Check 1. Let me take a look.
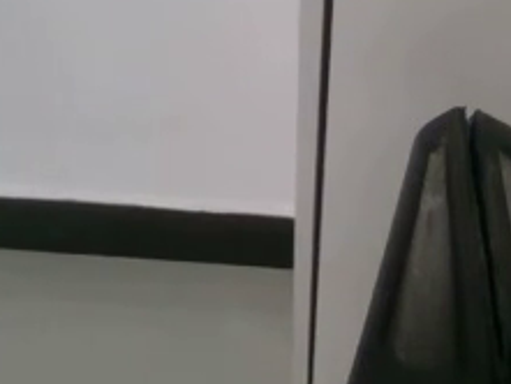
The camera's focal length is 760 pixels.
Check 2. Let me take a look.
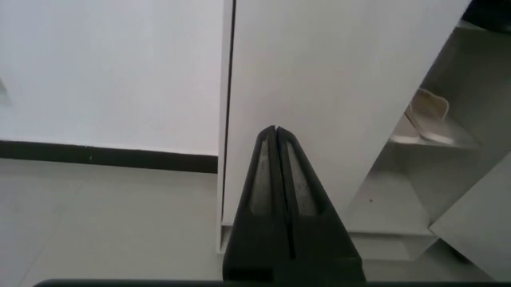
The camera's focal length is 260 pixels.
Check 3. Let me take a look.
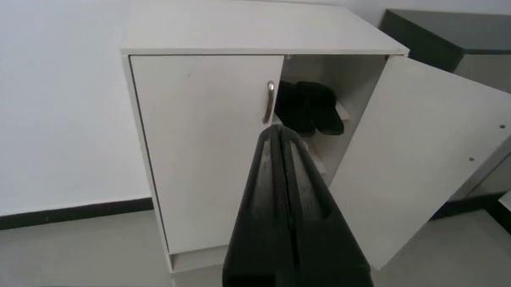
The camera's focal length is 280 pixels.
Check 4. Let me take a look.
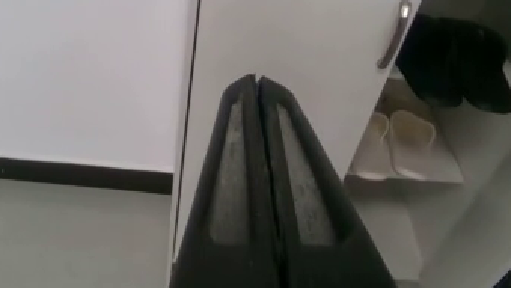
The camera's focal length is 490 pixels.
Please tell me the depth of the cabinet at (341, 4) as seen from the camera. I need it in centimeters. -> 60.4 centimetres.
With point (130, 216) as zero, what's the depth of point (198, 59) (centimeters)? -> -61.1 centimetres.
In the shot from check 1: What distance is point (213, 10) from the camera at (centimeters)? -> 67.9 centimetres.
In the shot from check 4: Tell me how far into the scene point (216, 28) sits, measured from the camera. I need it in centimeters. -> 60.4 centimetres.
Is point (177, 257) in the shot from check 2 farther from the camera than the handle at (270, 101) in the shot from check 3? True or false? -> True.
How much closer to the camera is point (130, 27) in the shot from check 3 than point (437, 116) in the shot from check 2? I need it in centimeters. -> 9.9 centimetres.
